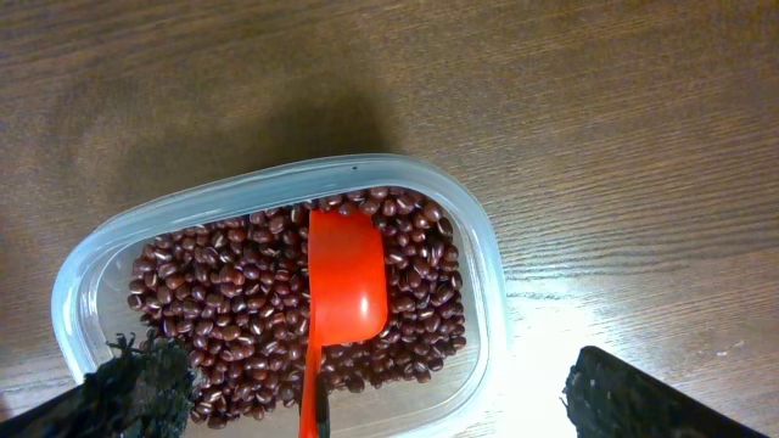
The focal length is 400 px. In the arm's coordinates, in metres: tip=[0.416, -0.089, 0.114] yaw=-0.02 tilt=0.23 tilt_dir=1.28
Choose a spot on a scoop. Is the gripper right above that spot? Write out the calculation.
Scoop: at (347, 285)
Spot straight below the gripper: (377, 279)
Gap right in the image ≈ -0.011 m
Gap up in the image ≈ 0.000 m
Image right, in the arm's axes = (cos(yaw), sin(yaw)) = (cos(-0.02), sin(-0.02)) = (1.000, -0.020)
Image up, in the arm's axes = (-sin(yaw), cos(yaw)) = (0.020, 1.000)
Move = gap right · image right + gap up · image up = -0.011 · (1.000, -0.020) + 0.000 · (0.020, 1.000) = (-0.011, 0.000) m
New position = tip + move = (0.416, -0.089) + (-0.011, 0.000) = (0.405, -0.089) m
Distance to move = √((-0.011)² + 0.000²) = 0.011 m
Lined up (within 0.02 m)? 0.011 < 0.02, so yes
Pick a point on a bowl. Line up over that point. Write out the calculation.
Bowl: at (407, 409)
Spot straight below the gripper: (377, 279)
Gap right in the image ≈ 0.013 m
Gap up in the image ≈ -0.063 m
Image right, in the arm's axes = (cos(yaw), sin(yaw)) = (cos(-0.02), sin(-0.02)) = (1.000, -0.020)
Image up, in the arm's axes = (-sin(yaw), cos(yaw)) = (0.020, 1.000)
Move = gap right · image right + gap up · image up = 0.013 · (1.000, -0.020) + (-0.063) · (0.020, 1.000) = (0.012, -0.063) m
New position = tip + move = (0.416, -0.089) + (0.012, -0.063) = (0.428, -0.152) m
Distance to move = √(0.012² + (-0.063)²) = 0.064 m
Lined up already (within 0.02 m)? 0.064 ≥ 0.02, so no
